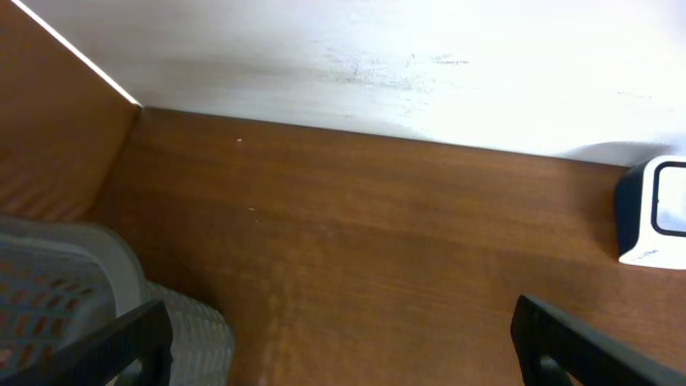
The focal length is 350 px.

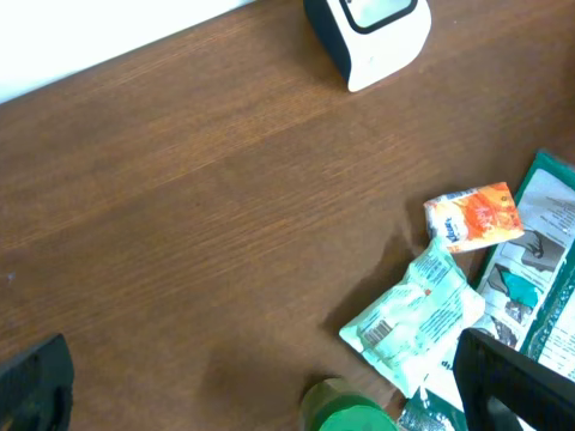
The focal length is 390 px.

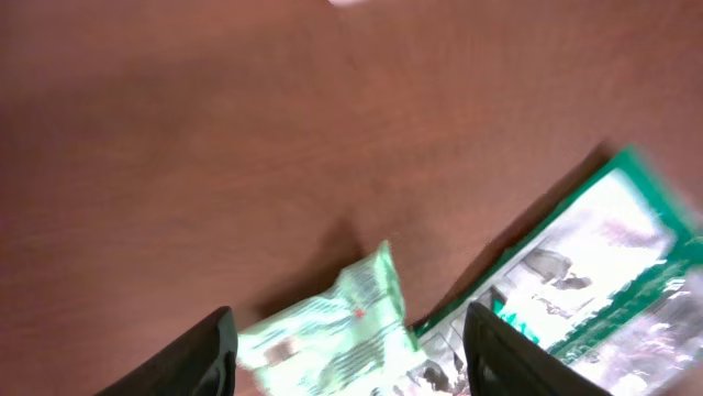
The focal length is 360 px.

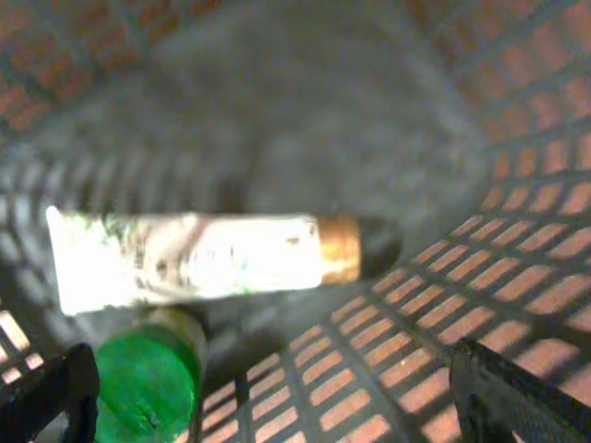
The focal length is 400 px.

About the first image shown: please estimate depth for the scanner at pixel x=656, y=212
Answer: 15.7 inches
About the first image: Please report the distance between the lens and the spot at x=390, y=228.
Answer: 19.7 inches
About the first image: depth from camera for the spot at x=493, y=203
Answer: 19.6 inches
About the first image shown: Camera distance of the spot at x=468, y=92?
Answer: 17.0 inches
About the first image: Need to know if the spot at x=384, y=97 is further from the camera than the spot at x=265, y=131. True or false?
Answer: false
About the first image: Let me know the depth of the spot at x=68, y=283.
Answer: 18.3 inches
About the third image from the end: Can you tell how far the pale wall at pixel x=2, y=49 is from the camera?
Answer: 13.2 inches
